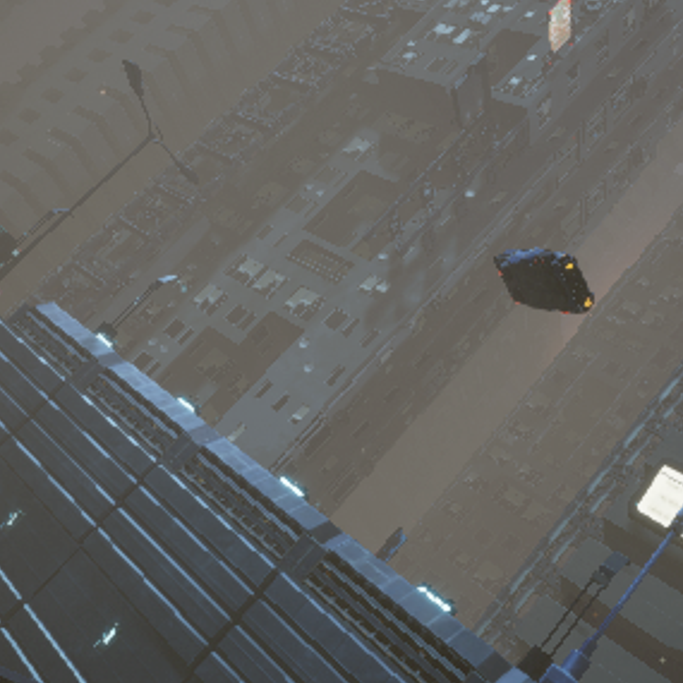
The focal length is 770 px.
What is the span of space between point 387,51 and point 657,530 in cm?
3959

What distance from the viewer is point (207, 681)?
20.1m

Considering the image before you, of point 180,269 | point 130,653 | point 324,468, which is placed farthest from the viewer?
point 180,269

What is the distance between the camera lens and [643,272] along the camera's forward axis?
7218cm

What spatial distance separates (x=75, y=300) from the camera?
165 feet

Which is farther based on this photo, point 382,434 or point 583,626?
point 382,434

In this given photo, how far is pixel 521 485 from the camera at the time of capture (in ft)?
202

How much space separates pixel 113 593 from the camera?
22.6 meters

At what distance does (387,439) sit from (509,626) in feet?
49.6

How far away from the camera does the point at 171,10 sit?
240 ft

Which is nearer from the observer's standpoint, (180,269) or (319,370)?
(319,370)

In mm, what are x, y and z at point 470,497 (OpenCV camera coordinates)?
(10196, 12778, 63443)

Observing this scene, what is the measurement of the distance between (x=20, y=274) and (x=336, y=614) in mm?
55206

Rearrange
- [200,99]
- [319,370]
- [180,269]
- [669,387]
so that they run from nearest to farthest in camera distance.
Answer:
1. [669,387]
2. [319,370]
3. [180,269]
4. [200,99]

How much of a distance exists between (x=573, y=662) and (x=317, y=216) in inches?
1432

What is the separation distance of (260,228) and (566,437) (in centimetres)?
3344

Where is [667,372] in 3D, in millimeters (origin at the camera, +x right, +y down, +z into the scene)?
(26138, 2676, 65643)

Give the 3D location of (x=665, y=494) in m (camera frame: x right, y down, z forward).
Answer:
(12.50, 6.08, 31.40)

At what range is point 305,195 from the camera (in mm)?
52504

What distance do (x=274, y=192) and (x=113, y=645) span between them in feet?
123

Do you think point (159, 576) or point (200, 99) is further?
point (200, 99)

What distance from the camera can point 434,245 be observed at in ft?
152

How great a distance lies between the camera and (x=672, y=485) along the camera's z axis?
3140 centimetres
